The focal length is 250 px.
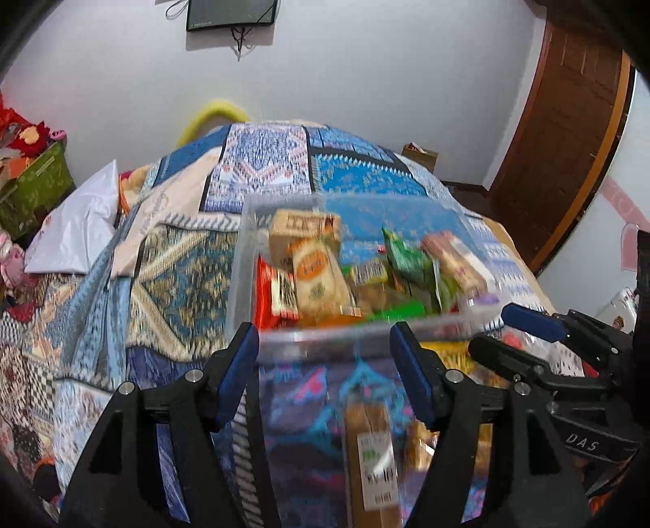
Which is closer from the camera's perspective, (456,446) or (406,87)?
(456,446)

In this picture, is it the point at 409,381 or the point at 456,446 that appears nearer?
the point at 456,446

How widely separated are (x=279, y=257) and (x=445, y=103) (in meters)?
1.619

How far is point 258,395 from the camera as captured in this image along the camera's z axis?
0.609 feet

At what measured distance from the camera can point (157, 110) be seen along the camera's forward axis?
854 mm

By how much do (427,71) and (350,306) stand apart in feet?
5.047

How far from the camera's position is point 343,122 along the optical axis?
1.230m

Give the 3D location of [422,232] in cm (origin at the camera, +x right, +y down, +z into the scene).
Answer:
(14.1, -4.3, 34.3)

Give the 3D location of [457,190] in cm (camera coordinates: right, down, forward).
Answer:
(111.1, -60.6, 184.2)

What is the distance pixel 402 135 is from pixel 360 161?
1162 millimetres

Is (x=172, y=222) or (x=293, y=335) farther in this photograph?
(x=172, y=222)

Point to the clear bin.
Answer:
(243, 260)

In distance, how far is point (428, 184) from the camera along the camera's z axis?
484mm

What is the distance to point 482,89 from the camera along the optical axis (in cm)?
115.3

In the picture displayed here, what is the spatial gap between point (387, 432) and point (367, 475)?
0.119ft

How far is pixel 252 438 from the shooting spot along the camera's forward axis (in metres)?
0.156

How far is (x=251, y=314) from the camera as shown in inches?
7.30

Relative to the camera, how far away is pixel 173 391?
0.199 ft
